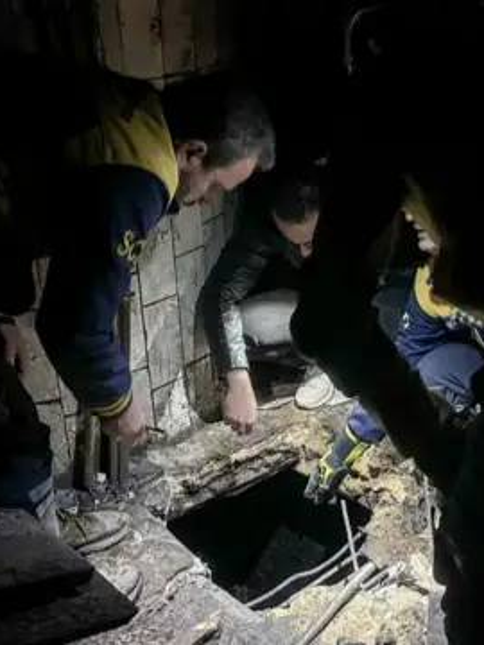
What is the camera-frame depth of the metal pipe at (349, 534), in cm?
402.7
